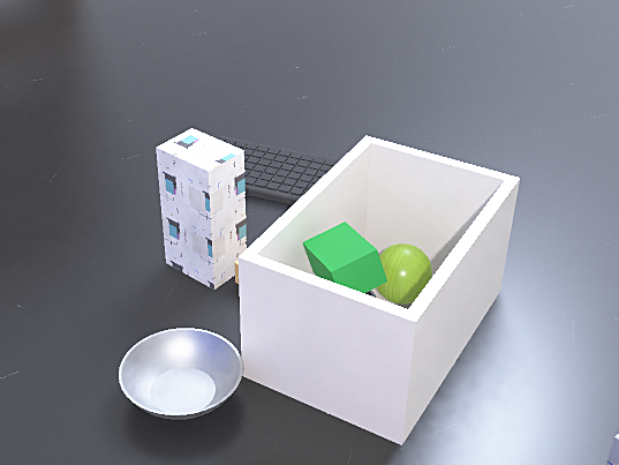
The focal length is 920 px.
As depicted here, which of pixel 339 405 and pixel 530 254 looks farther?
pixel 530 254

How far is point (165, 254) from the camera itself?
47.75 inches

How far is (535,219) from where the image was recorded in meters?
1.324

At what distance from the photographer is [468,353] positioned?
1092 millimetres

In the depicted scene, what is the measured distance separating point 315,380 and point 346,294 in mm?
132

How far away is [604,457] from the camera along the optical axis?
0.969 m

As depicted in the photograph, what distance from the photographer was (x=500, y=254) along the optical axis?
112.5 cm

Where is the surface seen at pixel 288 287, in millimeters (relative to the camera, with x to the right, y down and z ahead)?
(-21, 57, 939)

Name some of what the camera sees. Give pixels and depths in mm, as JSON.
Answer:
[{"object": "box", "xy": [202, 205], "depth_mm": 1112}, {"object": "bowl", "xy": [180, 373], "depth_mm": 1047}, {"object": "block", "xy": [345, 259], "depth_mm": 982}]

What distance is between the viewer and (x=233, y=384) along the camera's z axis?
1005 mm

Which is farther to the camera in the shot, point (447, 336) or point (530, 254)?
point (530, 254)

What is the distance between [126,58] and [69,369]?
863mm

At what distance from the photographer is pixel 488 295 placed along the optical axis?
3.715ft

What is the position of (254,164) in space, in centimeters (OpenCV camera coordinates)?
(-8.5, -10.4, 140.3)

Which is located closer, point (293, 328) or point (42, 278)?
point (293, 328)

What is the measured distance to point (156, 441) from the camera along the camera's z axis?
96.8 centimetres

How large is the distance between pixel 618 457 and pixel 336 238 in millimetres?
404

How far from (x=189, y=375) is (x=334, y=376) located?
0.179 meters
